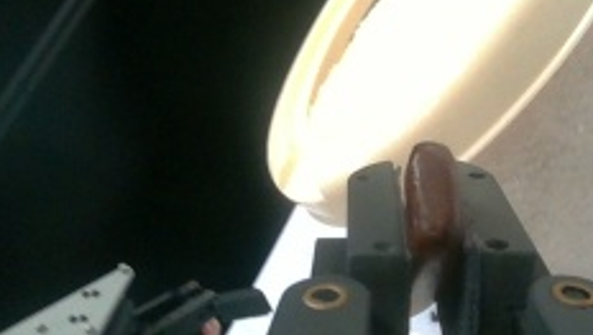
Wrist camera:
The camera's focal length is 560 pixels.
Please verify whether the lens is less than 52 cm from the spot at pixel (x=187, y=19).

No.

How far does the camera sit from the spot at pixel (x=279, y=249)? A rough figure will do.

61 cm.

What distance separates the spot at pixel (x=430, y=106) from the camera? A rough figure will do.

16 cm.

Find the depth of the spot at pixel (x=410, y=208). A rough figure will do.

9 cm.

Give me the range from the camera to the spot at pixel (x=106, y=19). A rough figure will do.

118 cm.

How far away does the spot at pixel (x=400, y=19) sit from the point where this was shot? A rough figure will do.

26 cm.

